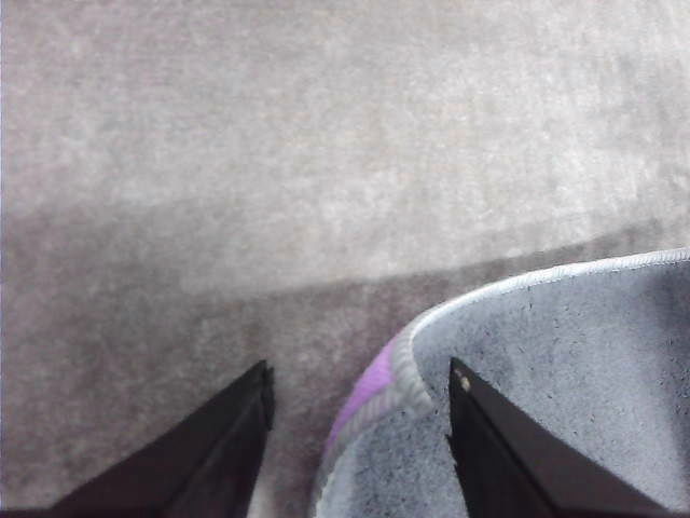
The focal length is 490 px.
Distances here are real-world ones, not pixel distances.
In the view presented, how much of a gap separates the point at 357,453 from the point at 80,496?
0.084 metres

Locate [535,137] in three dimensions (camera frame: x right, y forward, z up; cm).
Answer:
(7.7, 21.5, 5.3)

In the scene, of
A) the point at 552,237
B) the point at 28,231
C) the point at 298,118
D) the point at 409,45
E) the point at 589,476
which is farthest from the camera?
the point at 552,237

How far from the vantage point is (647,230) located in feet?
0.863

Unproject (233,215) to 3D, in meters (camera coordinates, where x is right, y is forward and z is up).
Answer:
(-0.033, 0.130, 0.011)

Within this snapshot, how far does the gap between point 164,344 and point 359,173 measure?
78mm

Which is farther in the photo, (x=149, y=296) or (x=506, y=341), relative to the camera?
(x=506, y=341)

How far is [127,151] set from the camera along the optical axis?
0.117 meters

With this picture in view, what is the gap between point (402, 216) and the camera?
165mm

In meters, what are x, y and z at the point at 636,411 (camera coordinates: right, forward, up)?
(0.132, 0.234, -0.073)

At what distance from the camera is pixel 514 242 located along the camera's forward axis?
197 millimetres

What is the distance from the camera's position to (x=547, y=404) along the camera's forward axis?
0.195 m

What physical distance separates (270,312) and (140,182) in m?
0.046

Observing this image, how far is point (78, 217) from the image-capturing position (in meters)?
0.110

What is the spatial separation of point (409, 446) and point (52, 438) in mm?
97

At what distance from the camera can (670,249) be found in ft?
0.896

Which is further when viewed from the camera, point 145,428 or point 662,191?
point 662,191

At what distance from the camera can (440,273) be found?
171 mm

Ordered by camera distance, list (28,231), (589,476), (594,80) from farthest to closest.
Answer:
(594,80) → (28,231) → (589,476)

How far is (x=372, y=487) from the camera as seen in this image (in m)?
0.143

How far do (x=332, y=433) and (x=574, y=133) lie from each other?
0.599ft
